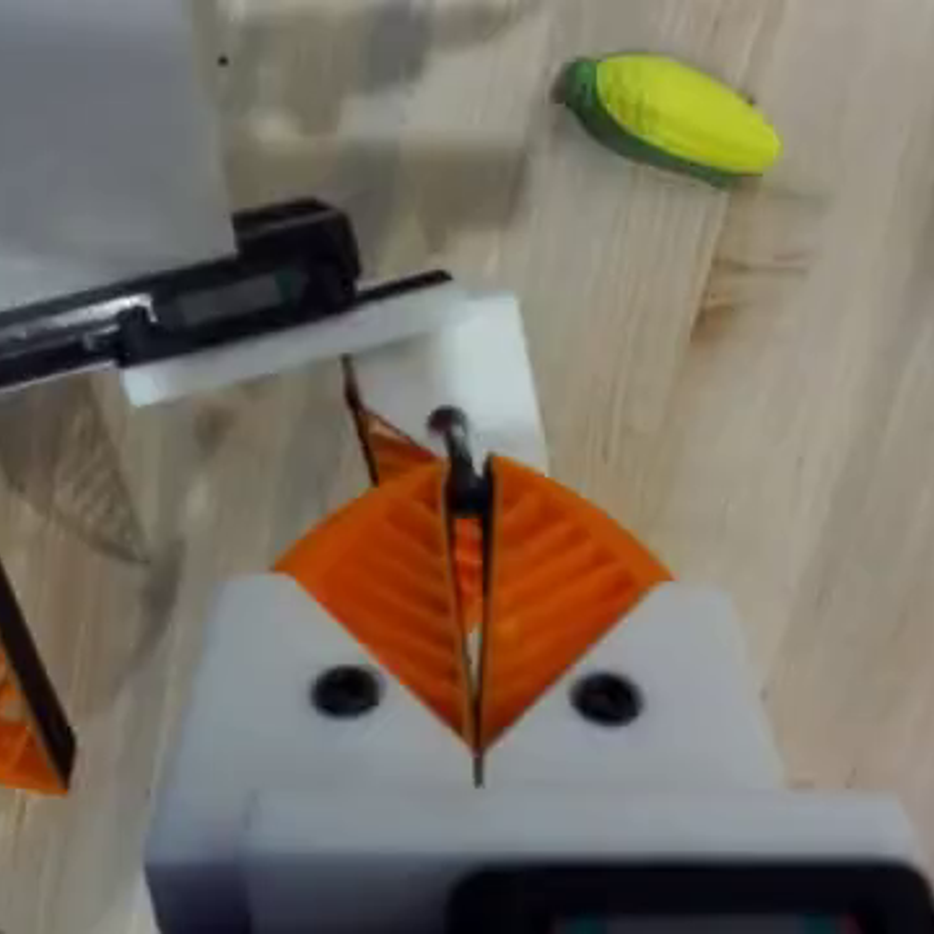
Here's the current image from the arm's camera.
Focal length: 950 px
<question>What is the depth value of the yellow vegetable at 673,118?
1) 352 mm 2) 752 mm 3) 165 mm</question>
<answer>1) 352 mm</answer>
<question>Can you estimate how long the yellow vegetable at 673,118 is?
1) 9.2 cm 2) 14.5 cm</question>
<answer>1) 9.2 cm</answer>
